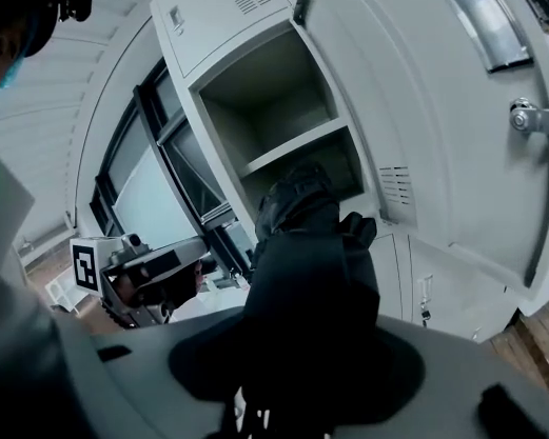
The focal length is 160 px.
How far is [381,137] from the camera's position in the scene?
187mm

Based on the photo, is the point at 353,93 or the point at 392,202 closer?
the point at 353,93

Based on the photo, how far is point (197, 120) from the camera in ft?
0.965

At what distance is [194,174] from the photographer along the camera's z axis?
4.502 ft

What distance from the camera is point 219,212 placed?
1.314m

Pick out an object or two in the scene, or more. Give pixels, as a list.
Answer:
- fabric (302, 350)

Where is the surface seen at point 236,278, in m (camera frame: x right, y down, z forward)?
(-0.323, 0.488, 1.271)

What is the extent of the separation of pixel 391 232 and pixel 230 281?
1527 millimetres

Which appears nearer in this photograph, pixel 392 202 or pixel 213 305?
pixel 392 202

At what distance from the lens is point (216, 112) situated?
15.32 inches

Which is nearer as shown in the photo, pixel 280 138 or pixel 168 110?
pixel 280 138

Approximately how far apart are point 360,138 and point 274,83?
1.282 feet

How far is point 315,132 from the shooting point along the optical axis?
290mm

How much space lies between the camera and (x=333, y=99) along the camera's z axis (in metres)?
0.340

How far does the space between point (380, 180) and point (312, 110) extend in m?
0.512

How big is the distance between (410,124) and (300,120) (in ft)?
1.878

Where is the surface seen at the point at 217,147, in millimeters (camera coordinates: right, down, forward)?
(-120, -149, 314)

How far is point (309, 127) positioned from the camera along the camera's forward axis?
23.83 inches
